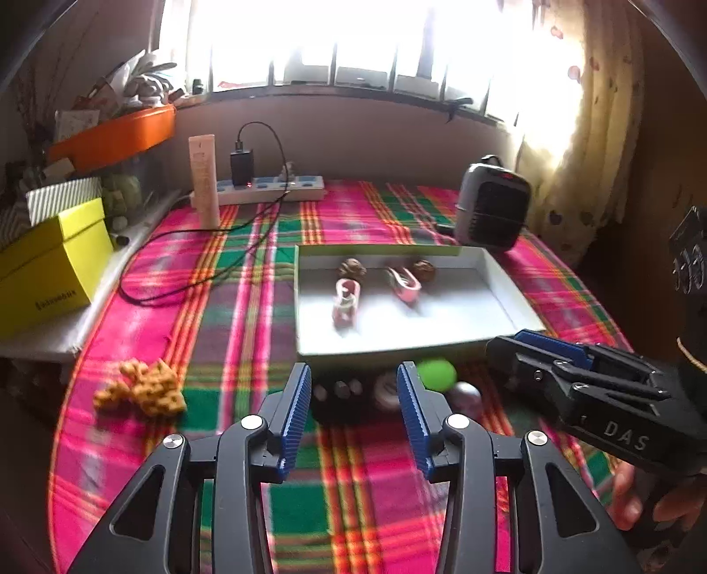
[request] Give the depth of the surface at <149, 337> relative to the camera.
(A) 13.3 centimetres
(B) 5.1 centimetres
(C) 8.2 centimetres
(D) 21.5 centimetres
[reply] D
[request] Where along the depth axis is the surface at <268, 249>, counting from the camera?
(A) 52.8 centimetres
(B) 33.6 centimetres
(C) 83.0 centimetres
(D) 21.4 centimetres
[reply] B
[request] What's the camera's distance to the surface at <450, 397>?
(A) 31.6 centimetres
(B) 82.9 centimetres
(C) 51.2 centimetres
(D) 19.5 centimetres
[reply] D
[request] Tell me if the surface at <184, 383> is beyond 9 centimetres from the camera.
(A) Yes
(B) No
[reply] A
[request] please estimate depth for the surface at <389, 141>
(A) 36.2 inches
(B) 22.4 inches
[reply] B
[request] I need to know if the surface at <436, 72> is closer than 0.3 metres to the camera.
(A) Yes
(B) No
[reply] B
